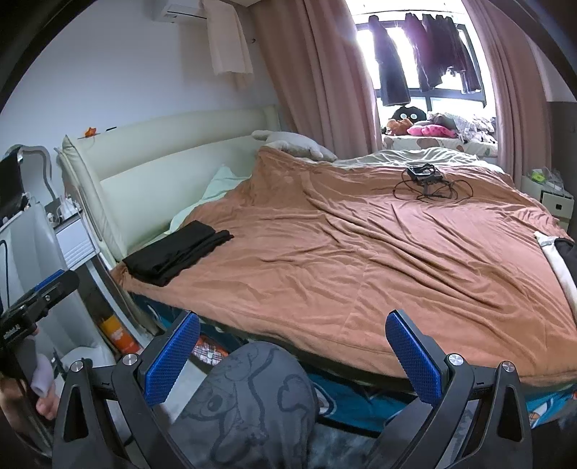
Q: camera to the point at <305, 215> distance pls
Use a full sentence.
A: The distance from the camera to the point at <305, 215> is 79.7 cm.
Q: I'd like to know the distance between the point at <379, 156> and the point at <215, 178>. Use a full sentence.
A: The 3D distance between the point at <379, 156> and the point at <215, 178> comes to 109.2 cm.
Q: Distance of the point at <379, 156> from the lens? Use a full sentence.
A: The estimated depth of the point at <379, 156> from the camera is 133.2 cm.
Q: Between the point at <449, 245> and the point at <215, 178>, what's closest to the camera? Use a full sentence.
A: In the depth comparison of the point at <449, 245> and the point at <215, 178>, the closer one is the point at <449, 245>.
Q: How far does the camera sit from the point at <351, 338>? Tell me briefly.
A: The depth of the point at <351, 338> is 30.0 cm.
